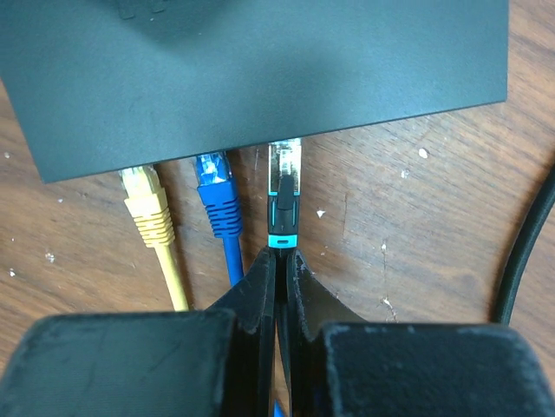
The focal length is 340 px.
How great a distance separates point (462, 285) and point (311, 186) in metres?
0.084

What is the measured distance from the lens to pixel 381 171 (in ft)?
0.459

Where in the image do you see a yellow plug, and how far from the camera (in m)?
(146, 204), 0.132 m

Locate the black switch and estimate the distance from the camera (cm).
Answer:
(260, 69), 10.1 cm

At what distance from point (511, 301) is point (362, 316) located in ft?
0.215

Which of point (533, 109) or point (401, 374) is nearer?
point (401, 374)

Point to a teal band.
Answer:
(276, 241)

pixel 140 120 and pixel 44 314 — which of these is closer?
pixel 140 120

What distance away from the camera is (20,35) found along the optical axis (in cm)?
9.9

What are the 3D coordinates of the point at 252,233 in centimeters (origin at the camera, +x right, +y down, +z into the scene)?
(-1.4, 0.8, 14.9)

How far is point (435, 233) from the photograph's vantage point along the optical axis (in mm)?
148

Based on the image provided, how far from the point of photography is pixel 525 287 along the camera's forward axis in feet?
0.508

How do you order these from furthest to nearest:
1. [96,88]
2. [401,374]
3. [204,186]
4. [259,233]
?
[259,233]
[204,186]
[96,88]
[401,374]

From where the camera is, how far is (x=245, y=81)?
4.02 inches

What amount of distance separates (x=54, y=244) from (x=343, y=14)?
0.152 m

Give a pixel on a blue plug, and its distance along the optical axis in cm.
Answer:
(215,187), 12.9 cm

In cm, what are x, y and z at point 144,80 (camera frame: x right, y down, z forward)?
(-4.2, -4.0, 10.2)

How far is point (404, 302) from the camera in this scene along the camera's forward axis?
158 mm

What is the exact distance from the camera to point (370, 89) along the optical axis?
103 millimetres

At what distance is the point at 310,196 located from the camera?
144mm

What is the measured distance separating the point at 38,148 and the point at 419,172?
0.454 feet
